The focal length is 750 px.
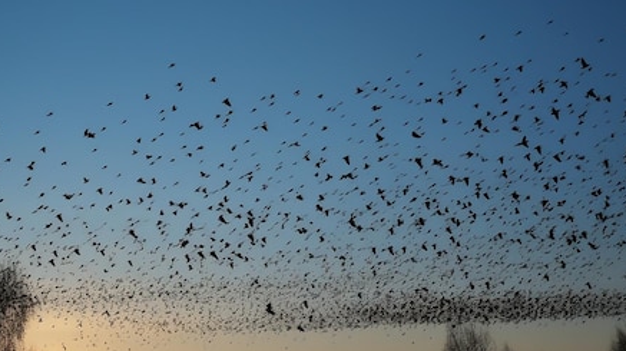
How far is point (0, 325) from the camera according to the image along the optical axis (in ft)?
122

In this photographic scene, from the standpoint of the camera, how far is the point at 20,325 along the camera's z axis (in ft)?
123

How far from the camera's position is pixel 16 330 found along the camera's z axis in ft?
122

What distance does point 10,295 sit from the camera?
123 feet
